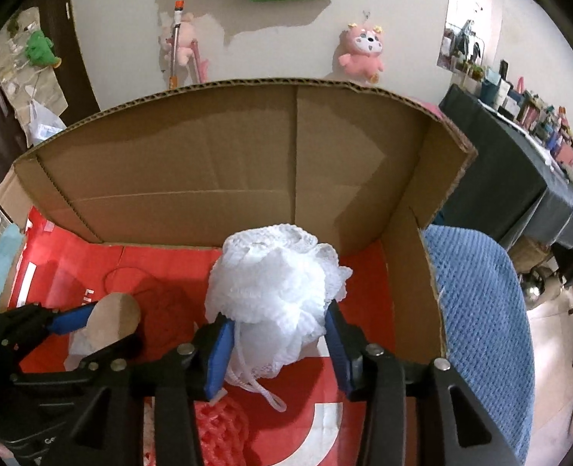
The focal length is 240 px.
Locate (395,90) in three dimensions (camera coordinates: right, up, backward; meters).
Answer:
(0.472, 0.621, -0.799)

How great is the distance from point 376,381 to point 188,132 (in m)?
0.136

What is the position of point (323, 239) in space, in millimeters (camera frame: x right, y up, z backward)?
(28, -5, -175)

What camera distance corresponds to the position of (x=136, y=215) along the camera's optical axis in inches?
6.51

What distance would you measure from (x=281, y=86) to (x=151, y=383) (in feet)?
0.417

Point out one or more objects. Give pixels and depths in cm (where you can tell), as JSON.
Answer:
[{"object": "blue blanket", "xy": [478, 325]}, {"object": "white mesh loofah", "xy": [275, 283]}, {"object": "puff", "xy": [116, 317], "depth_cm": 13.8}]

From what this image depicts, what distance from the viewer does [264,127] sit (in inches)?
4.19

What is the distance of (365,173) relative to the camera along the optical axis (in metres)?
0.124

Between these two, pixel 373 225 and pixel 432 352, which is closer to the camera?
pixel 432 352

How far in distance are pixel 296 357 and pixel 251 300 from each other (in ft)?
0.121

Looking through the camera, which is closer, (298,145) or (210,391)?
(210,391)

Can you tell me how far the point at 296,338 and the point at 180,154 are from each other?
0.116 m

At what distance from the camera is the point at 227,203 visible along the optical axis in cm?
15.2

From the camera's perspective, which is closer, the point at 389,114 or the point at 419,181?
the point at 389,114

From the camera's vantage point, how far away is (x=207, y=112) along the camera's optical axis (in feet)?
0.325

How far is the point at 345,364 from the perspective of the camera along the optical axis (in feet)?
0.236

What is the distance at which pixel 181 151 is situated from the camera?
118 millimetres

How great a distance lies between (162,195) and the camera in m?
0.147
